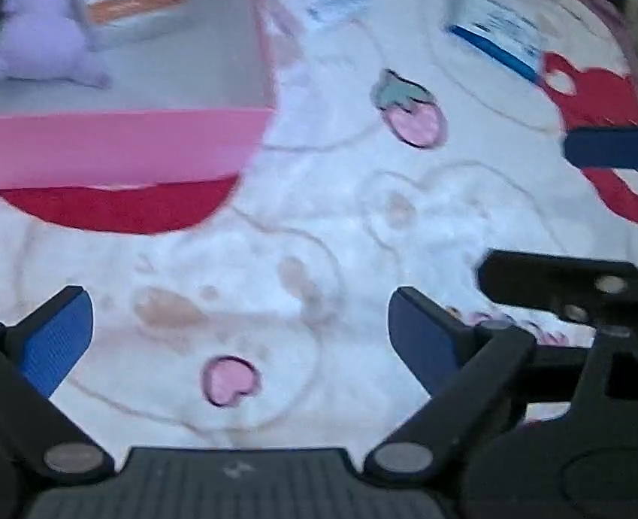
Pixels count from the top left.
Seen from the camera, which is farther off, the surface at column 69, row 178 or the surface at column 548, row 244?
Answer: the surface at column 548, row 244
Tell me the distance between the camera and the surface at column 167, row 358. I need it in centimetres.
Answer: 37 cm
How far back from the lens is the surface at column 238, row 163 in centimetres?
Answer: 40 cm
